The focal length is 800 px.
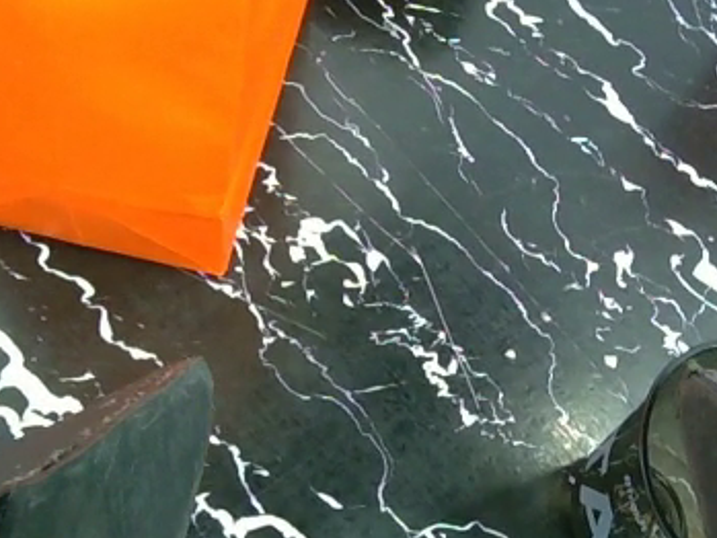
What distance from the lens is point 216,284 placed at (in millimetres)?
344

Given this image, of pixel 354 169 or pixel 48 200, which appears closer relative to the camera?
pixel 48 200

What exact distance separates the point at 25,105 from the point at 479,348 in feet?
0.650

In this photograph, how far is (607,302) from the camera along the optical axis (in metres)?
0.372

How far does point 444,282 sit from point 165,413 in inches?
9.68

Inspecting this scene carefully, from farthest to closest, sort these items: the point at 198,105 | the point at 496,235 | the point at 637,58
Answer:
the point at 637,58, the point at 496,235, the point at 198,105

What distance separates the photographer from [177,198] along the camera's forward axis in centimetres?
29.4

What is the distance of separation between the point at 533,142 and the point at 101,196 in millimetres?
216

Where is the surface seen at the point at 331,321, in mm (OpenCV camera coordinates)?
(-11, 22, 345)

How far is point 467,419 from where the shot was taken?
0.334m

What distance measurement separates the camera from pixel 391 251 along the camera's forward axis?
1.199 feet

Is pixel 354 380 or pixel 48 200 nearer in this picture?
pixel 48 200

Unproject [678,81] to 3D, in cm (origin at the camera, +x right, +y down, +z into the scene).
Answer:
(18.7, -11.0, 45.1)

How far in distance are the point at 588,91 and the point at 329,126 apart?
0.150 meters

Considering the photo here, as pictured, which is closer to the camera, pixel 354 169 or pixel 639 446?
pixel 639 446

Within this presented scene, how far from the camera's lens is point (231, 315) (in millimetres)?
339

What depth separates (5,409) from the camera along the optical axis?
30.8 cm

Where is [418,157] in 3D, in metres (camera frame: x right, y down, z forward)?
(0.030, -0.055, 0.393)

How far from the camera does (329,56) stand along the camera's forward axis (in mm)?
412

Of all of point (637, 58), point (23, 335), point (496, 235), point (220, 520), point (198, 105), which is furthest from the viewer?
point (637, 58)

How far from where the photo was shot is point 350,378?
0.334 metres

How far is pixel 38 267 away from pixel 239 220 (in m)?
0.080

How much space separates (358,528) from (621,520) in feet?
0.329
